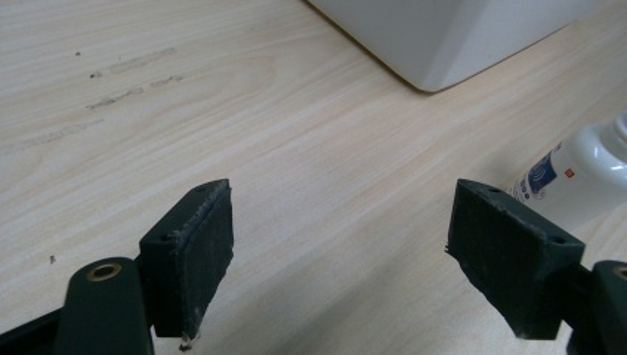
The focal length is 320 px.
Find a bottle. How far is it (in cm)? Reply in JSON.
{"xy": [584, 173], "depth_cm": 11.8}
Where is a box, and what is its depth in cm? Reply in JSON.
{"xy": [444, 37], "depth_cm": 16.5}
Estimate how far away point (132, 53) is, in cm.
19.4
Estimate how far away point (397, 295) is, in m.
0.132
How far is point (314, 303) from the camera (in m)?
0.127
